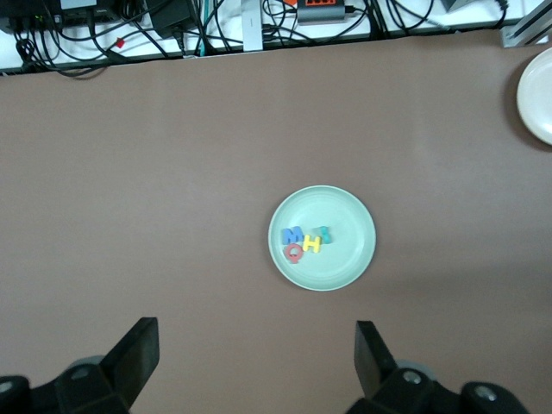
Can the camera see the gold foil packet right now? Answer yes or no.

no

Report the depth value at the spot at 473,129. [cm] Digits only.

65.4

